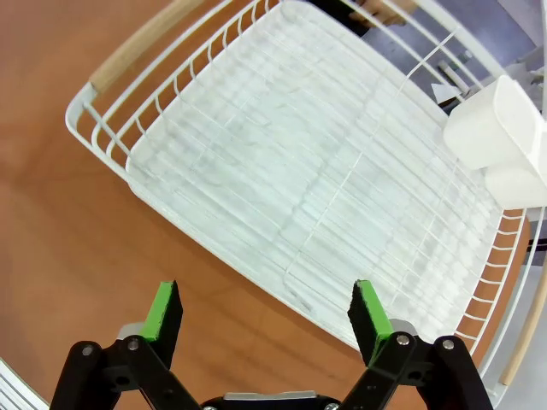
Prompt: How far is the surface at (177,134) from me, looking through this camera? I need it in inches.
Response: approximately 12.3 inches

Prompt: Could you tell me how far apart the surface at (421,141) and the surface at (397,366) really are? I need it in inches.
Response: approximately 13.3 inches

Prompt: Depth difference? the surface at (308,367) vs. the surface at (397,366). I need it in inches.
Response: approximately 8.6 inches

Prompt: What depth would a depth sensor at the camera report for the surface at (414,205)? I need it in inches.
Response: approximately 13.7 inches

Prompt: Which object has the greater depth, the surface at (421,141) or the surface at (414,340)?
Response: the surface at (421,141)

